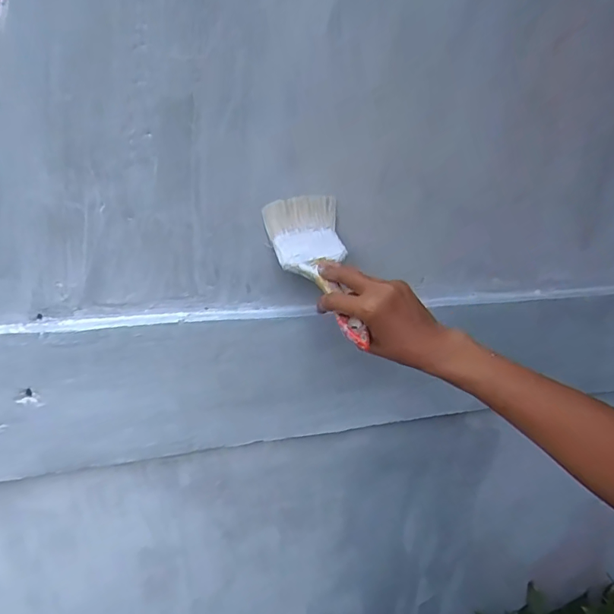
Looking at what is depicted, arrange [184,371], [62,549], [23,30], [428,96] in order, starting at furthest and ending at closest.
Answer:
1. [62,549]
2. [184,371]
3. [428,96]
4. [23,30]

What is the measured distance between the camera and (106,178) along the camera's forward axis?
0.46 meters

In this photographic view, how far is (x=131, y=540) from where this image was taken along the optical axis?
2.201 feet

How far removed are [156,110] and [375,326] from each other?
29.6cm

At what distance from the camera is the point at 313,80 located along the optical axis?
0.47 m

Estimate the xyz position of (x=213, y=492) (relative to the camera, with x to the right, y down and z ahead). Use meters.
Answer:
(-0.136, 0.270, 0.665)

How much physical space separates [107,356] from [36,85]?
27.6cm

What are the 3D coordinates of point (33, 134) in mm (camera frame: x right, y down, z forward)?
(-249, -156, 417)

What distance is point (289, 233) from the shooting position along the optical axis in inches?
20.29

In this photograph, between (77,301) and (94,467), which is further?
(94,467)

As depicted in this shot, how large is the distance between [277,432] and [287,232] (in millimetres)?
299

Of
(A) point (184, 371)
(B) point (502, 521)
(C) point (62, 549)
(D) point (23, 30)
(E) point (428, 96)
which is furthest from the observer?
(B) point (502, 521)

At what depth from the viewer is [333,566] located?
2.701 ft

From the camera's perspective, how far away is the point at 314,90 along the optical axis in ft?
1.57

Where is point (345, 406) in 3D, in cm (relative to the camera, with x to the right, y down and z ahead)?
(5.6, 14.4, 66.3)

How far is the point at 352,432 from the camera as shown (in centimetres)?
69.0

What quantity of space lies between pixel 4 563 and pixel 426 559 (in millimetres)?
741

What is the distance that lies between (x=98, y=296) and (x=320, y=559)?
0.60 metres

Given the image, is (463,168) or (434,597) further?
(434,597)

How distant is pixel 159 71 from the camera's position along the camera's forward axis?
1.416 ft

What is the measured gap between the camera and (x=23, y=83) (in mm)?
400

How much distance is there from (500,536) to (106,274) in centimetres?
96.9
